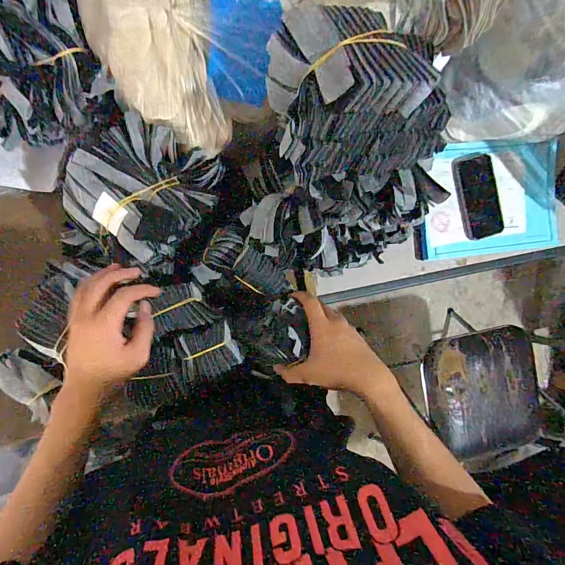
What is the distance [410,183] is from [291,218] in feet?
0.56

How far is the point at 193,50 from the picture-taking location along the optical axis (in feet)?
1.42

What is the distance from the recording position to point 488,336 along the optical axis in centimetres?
115.8

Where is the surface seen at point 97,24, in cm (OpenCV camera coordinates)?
(-23.6, -32.4, 45.5)

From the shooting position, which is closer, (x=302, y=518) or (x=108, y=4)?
(x=302, y=518)

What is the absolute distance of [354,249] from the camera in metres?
0.57

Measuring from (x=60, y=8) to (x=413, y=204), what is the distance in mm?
529

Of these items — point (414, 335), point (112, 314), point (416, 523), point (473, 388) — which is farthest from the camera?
point (414, 335)

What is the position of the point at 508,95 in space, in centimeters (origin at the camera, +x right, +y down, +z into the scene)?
(35.2, -29.2, 60.9)

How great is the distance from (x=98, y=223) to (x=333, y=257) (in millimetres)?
335

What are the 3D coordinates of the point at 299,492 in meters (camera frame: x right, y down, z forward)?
(0.013, 0.168, 0.270)

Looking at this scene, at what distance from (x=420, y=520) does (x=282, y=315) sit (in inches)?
11.07

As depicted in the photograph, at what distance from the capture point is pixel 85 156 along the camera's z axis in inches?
18.61

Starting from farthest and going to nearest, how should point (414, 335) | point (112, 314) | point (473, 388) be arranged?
point (414, 335), point (473, 388), point (112, 314)

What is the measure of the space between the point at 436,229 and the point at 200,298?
47.6cm

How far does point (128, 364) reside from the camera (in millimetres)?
370

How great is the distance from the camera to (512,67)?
577mm

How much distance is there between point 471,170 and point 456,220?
102mm

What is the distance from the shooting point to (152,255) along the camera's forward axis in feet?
1.50

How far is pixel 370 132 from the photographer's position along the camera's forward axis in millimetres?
417

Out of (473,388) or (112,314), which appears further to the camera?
(473,388)

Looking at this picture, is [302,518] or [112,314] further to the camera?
[112,314]

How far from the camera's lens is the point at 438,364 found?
1.13m
